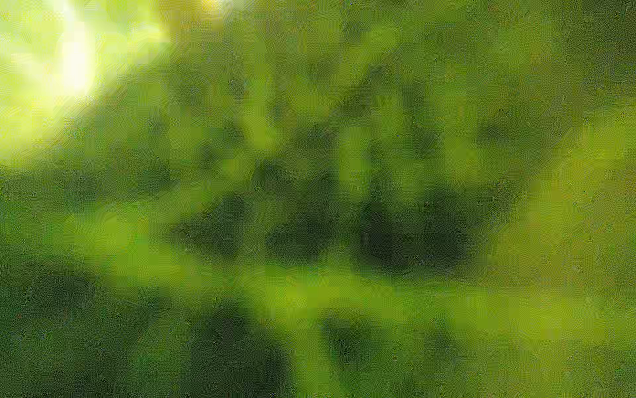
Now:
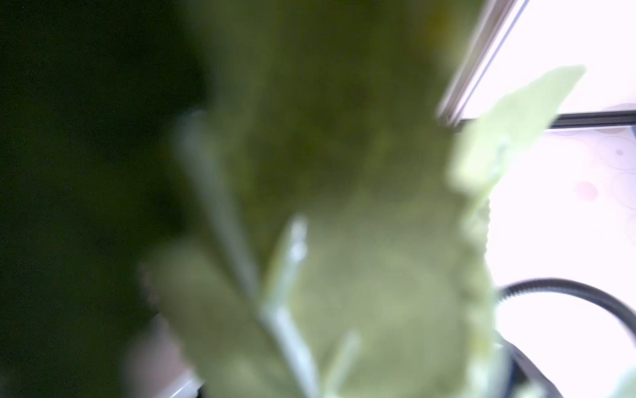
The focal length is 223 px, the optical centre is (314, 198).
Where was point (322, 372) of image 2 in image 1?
moved
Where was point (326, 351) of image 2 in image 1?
moved
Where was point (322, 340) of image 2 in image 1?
moved
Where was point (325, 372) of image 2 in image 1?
moved
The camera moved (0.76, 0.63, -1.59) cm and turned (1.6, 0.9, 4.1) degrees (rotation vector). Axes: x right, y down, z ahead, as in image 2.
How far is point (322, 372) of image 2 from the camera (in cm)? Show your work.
In image 1: it moved, so can't triangulate
Depth by eye: about 6.4 cm
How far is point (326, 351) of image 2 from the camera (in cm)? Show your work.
In image 1: it moved, so can't triangulate
Depth by eye: about 7.1 cm
